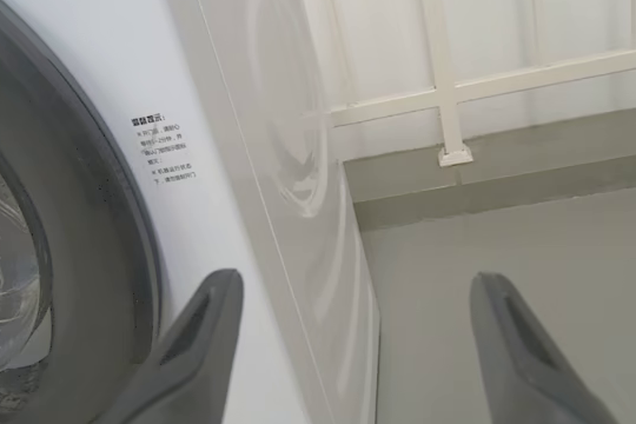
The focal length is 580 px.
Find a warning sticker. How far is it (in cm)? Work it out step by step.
Pixel: (159, 133)
Endpoints: (154, 113), (173, 182)
Size in the image = √((173 − 154)² + (182 − 113)²) = 72 px
Physical size ≈ 4.6 cm
Depth = focal length × physical size ÷ size in the image = 580 × 4.6 ÷ 72 = 37.1 cm
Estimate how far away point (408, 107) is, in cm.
128.4
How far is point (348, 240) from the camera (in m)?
0.78
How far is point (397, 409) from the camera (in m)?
0.79
